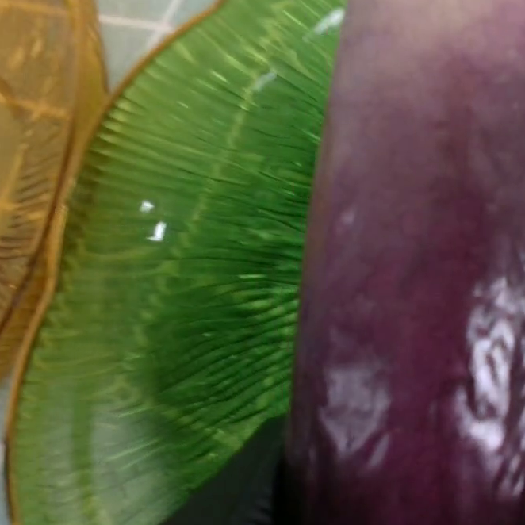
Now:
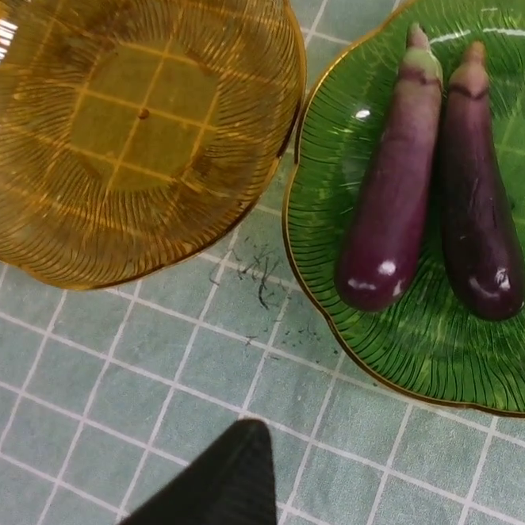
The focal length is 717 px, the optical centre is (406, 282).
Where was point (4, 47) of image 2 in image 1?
out of view
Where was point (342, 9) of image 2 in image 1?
out of view
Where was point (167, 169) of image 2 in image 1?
out of view
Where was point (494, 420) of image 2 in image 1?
out of view
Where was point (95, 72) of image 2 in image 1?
out of view
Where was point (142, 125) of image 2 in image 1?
out of view
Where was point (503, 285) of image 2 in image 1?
out of view
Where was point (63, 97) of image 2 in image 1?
out of view
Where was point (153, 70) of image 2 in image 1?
out of view
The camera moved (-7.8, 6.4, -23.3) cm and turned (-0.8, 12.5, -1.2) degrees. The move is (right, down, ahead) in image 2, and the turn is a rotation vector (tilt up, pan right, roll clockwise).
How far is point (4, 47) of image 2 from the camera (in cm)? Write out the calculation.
Match in image 1: out of view, so can't triangulate
Depth by eye ~ 48.8 cm
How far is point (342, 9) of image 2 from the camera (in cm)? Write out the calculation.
Match in image 1: out of view, so can't triangulate
Depth by eye ~ 46.8 cm
